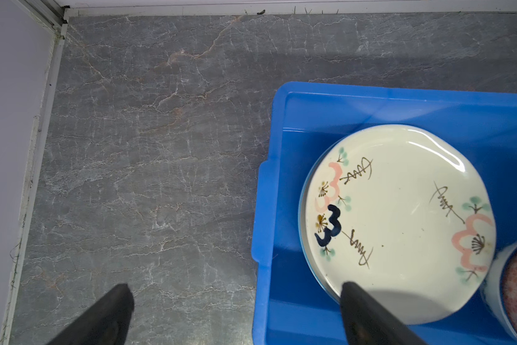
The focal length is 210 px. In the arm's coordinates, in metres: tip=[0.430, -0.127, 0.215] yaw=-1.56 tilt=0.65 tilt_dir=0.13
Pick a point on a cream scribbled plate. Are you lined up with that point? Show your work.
Cream scribbled plate: at (397, 228)
Spot straight below the gripper: (242, 243)
Gap right in the image ≈ 0.178 m
Gap up in the image ≈ 0.021 m
Image right, in the arm's axes = (cos(yaw), sin(yaw)) = (cos(-1.56), sin(-1.56)) = (0.011, -1.000)
Image up, in the arm's axes = (-sin(yaw), cos(yaw)) = (1.000, 0.011)
Move = gap right × image right + gap up × image up = 0.178 × (0.011, -1.000) + 0.021 × (1.000, 0.011) = (0.023, -0.178) m
Goal = tip + move = (0.430, -0.127) + (0.023, -0.178) = (0.453, -0.305) m
Length of the move = √(0.023² + (-0.178)²) = 0.179 m
Lined up (within 0.02 m)? 0.179 ≥ 0.02, so no
